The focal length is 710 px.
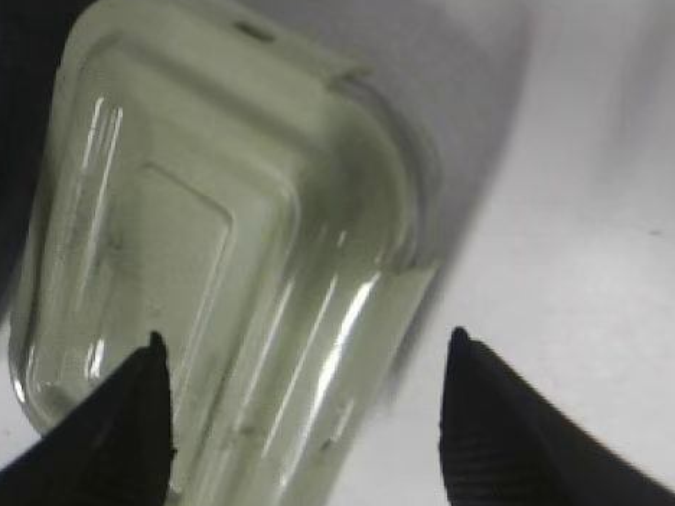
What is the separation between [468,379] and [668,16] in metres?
0.113

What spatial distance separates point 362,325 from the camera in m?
0.170

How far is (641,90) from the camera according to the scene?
0.572 ft

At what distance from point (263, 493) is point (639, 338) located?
10.4 centimetres

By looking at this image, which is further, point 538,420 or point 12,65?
point 12,65

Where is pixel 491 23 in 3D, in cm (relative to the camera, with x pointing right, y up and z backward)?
(4.0, 6.0, -18.7)

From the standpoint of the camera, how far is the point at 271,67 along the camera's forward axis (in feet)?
0.525

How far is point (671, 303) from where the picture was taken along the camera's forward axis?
181 mm

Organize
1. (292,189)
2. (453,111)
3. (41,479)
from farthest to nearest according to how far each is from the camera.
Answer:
(453,111) > (292,189) > (41,479)

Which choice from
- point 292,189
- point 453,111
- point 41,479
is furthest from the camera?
point 453,111

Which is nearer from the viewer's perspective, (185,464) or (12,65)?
(185,464)

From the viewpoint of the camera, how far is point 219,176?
16.4 cm

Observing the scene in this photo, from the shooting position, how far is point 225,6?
18.1 cm

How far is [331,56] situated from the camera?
0.168 meters

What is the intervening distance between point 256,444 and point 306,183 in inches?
2.71

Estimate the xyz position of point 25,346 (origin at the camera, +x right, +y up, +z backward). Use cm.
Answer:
(-9.9, -3.0, -22.2)

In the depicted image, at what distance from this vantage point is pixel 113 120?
0.576 feet

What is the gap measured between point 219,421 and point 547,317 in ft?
0.304

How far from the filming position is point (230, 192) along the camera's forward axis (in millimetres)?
164

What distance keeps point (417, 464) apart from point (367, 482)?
2.2 centimetres

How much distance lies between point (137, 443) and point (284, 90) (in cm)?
8.8

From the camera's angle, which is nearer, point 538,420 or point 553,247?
point 538,420

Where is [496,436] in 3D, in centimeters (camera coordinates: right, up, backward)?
(2.1, -2.4, -9.3)
